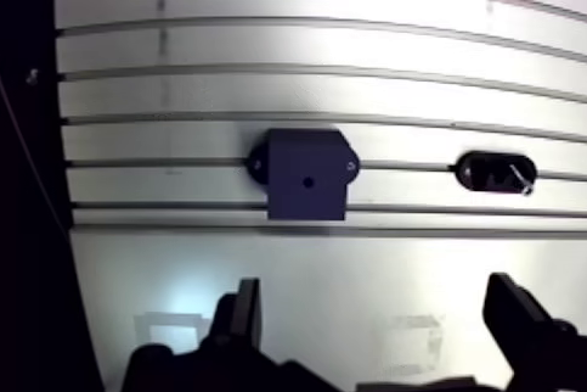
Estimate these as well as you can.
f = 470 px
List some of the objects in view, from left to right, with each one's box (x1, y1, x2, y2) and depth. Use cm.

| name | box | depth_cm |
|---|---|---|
| black oval plastic part | [243, 134, 361, 187] | 48.1 |
| dark purple box | [266, 129, 360, 220] | 42.6 |
| black oval plastic part | [455, 151, 537, 195] | 48.8 |

